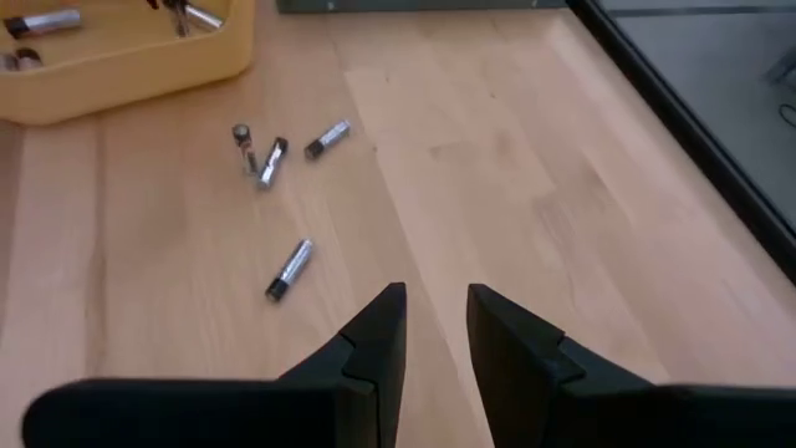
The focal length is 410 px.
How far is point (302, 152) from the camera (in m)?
0.309
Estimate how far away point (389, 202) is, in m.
0.300
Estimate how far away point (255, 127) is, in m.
0.313
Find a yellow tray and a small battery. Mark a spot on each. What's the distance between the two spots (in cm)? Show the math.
Yellow tray: pixel (120, 61), depth ~ 26.2 cm
Small battery: pixel (338, 132), depth ~ 32.0 cm
Difference in the image plane ~ 13.9 cm
Depth difference = 32.0 - 26.2 = 5.8 cm
Distance = sqrt(difference in the image plane**2 + depth difference**2) = sqrt(13.9**2 + 5.8**2) = 15.1 cm
